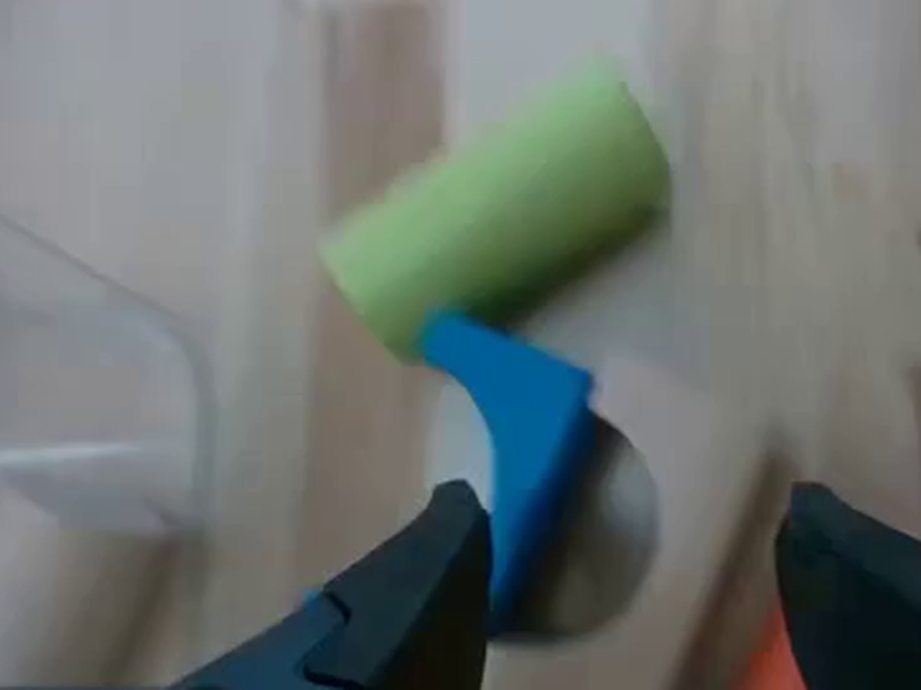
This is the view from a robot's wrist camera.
**Gripper fingertips — closer to the blue block at 525,441 or the light green cylinder at 497,202? Reply in plain English.**
The nearer one: the blue block.

